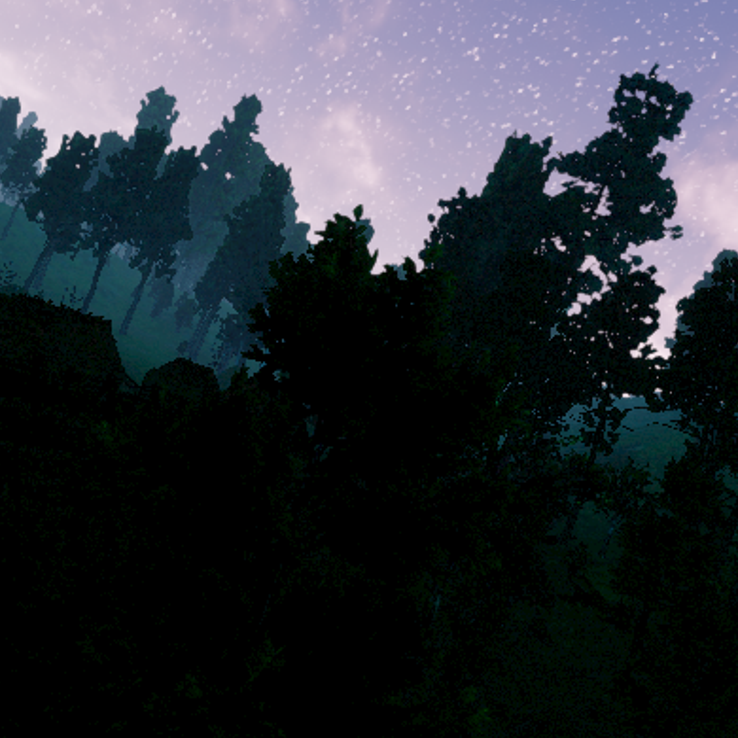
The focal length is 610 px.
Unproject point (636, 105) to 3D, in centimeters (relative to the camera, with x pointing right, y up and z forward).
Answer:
(3485, 3478, 8377)

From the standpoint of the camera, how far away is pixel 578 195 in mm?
82827

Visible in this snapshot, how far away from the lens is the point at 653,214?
79487mm

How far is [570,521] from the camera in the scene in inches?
2567

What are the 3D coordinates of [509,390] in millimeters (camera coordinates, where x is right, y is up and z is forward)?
(14759, -2297, 66074)

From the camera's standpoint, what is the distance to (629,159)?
3275 inches

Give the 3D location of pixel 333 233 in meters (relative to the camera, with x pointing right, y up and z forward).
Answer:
(-0.28, 1.04, 4.65)

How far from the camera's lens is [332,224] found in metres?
4.94

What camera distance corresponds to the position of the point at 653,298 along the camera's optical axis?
6852 centimetres

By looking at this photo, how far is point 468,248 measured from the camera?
79440mm

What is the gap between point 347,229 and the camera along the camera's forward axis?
4942 mm

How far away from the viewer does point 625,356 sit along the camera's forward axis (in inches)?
2566
